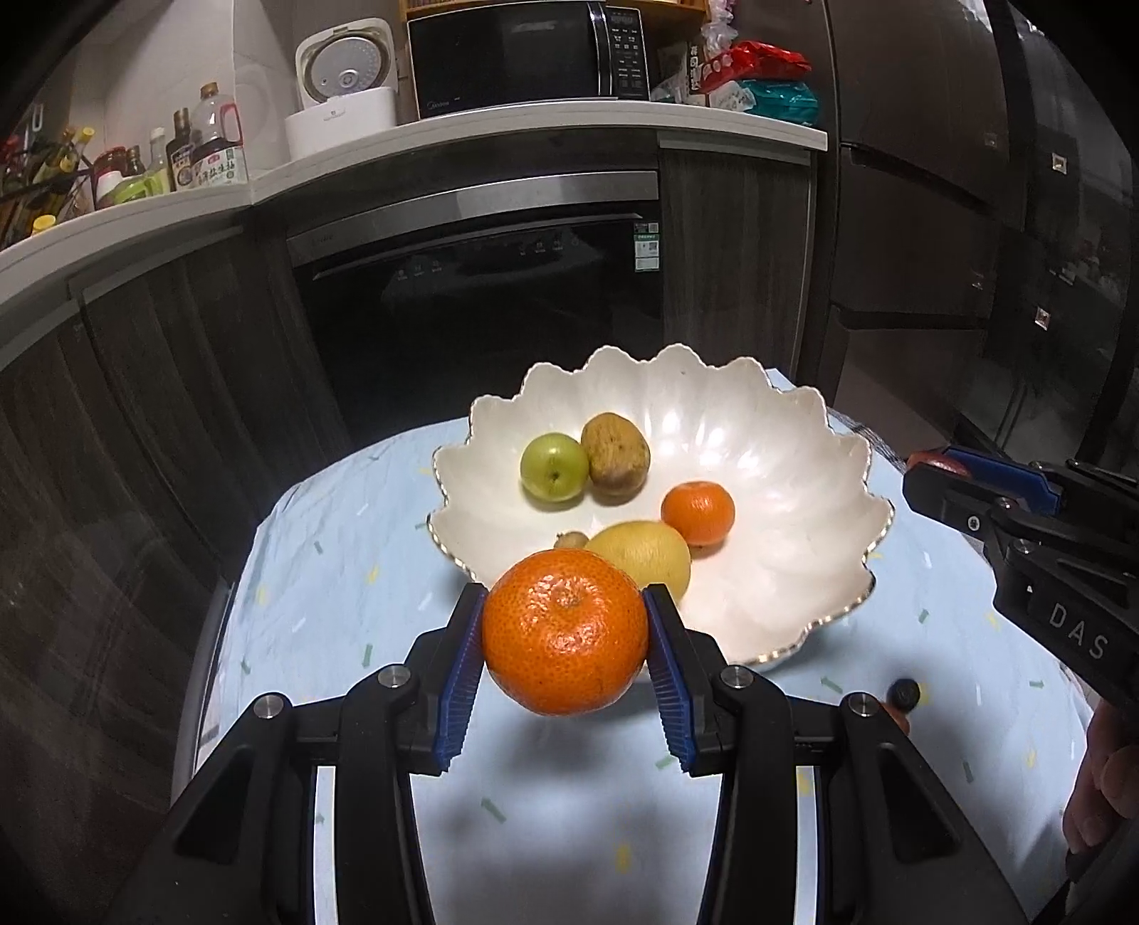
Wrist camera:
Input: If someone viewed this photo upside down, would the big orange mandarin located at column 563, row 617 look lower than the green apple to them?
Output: No.
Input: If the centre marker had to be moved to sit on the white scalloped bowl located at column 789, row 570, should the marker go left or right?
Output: Right.
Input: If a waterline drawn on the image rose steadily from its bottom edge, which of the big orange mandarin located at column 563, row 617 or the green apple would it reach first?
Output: The big orange mandarin.
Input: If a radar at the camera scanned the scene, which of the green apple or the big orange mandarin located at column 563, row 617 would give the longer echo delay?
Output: The green apple.
